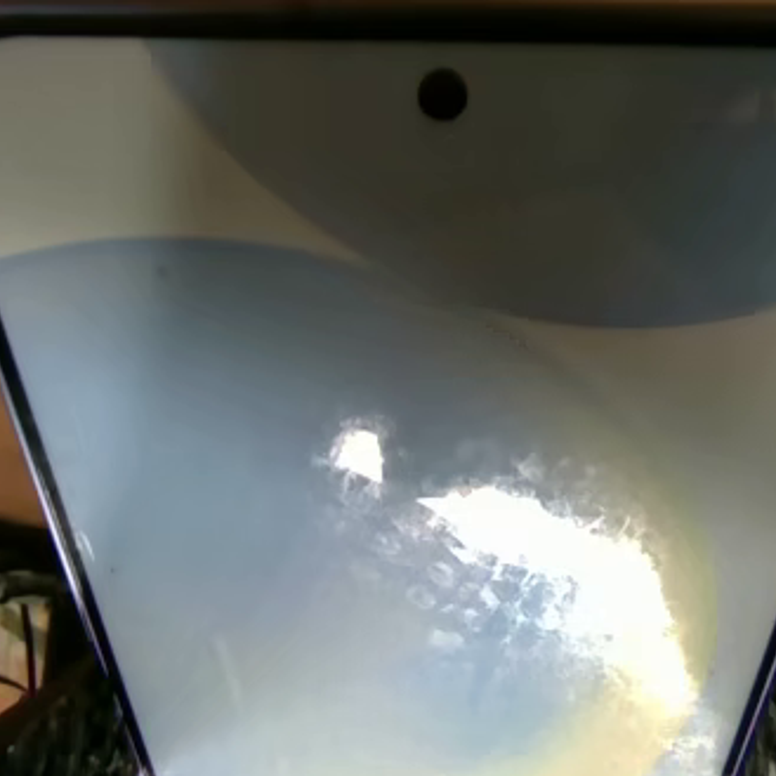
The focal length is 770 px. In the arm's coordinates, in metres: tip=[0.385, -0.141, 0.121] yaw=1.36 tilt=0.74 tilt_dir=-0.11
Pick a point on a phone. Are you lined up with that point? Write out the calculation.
Phone: pixel (439, 279)
Spot straight below the gripper: (447, 697)
Offset right in the picture ≈ 0.002 m
Offset up in the picture ≈ 0.049 m
Picture right, in the arm's axes = (cos(yaw), sin(yaw)) = (cos(1.36), sin(1.36)) = (0.209, 0.978)
Picture up, in the arm's axes = (-sin(yaw), cos(yaw)) = (-0.978, 0.209)
Move = offset right · picture right + offset up · picture up = 0.002 · (0.209, 0.978) + 0.049 · (-0.978, 0.209) = (-0.048, 0.012) m
New position = tip + move = (0.385, -0.141) + (-0.048, 0.012) = (0.337, -0.129) m
Length of the move = √((-0.048)² + 0.012²) = 0.049 m
Lined up (within 0.02 m)? 0.049 ≥ 0.02, so no
